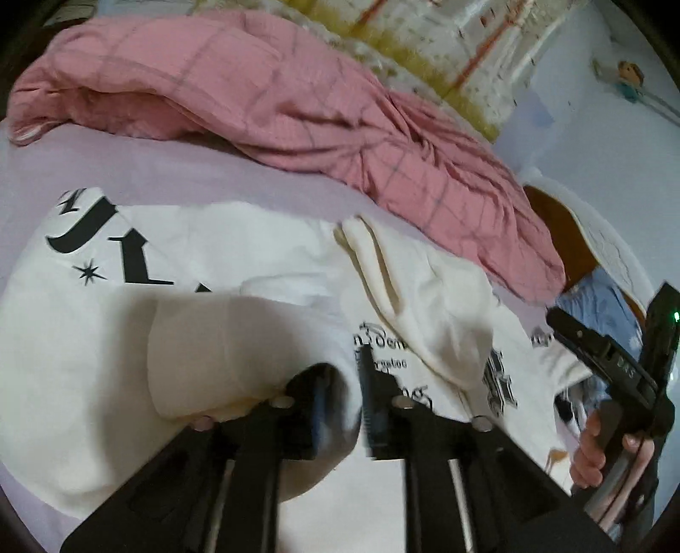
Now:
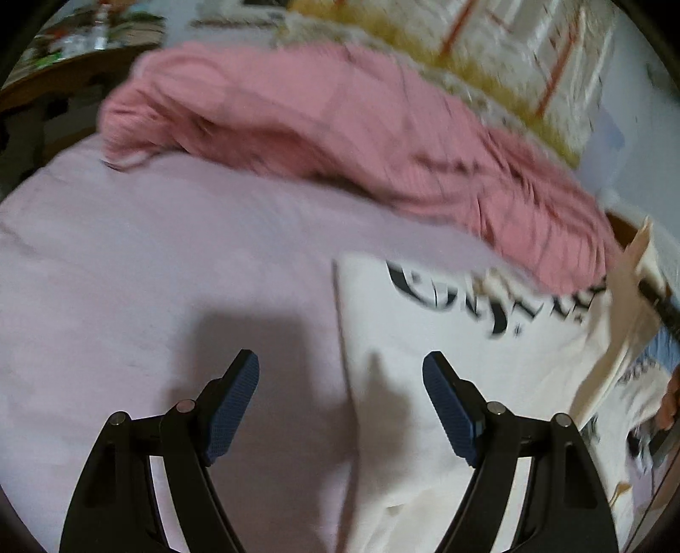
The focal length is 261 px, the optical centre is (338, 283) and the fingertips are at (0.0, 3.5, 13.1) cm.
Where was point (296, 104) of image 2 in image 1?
[157, 63]
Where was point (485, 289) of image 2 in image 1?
[346, 234]
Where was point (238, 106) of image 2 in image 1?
[109, 72]
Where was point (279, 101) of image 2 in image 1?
[142, 62]
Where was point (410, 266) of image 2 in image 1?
[254, 210]
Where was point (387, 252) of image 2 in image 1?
[234, 199]
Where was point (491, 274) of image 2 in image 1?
[356, 220]
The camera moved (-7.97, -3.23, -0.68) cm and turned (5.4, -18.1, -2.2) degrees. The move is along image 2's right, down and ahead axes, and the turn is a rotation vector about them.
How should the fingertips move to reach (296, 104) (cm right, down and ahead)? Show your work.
Match in image 1: (157, 63)
Lens distortion: too large to triangulate
Depth ≈ 23.3 cm
Right of the camera ≈ -4.6 cm
Down from the camera ≈ -19.5 cm
From the fingertips = (right, down, depth) − fingertips = (-4.6, -19.5, 23.3) − (0.0, 3.5, 13.1) = (-4.6, -23.0, 10.2) cm
Between the fingers? no
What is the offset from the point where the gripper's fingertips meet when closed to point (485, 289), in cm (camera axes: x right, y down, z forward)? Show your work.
Match in image 1: (346, 234)
Lens distortion: too large to triangulate
Depth ≈ 28.9 cm
Right of the camera ≈ 18.3 cm
Down from the camera ≈ 0.8 cm
From the fingertips = (right, down, depth) − fingertips = (18.3, 0.8, 28.9) − (0.0, 3.5, 13.1) = (18.3, -2.7, 15.8) cm
Between the fingers? no
